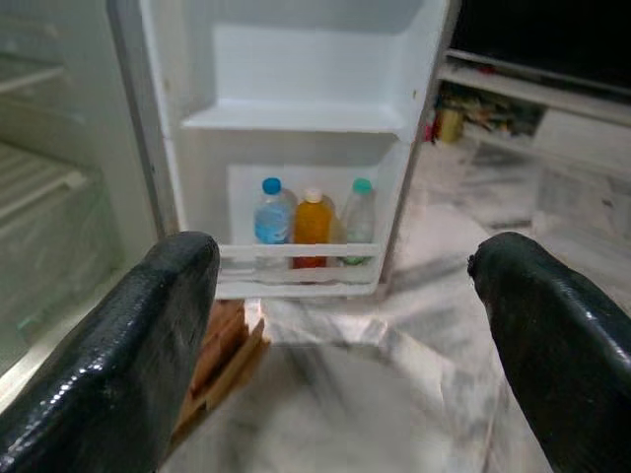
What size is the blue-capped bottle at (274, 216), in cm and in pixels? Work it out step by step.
Real size ≈ 11.4 cm
Opposite edges: (274, 177), (274, 243)
Size in pixels = 243 − 177 = 66 px
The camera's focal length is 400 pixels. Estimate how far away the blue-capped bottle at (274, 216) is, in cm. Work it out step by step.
Depth = focal length × real size ÷ size in pixels = 400 × 11.4 ÷ 66 = 69.1 cm
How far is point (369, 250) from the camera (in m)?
0.678
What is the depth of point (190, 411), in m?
0.783
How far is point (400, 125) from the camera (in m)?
0.579
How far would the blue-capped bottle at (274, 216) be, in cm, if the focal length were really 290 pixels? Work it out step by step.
Depth = focal length × real size ÷ size in pixels = 290 × 11.4 ÷ 66 = 50.1 cm
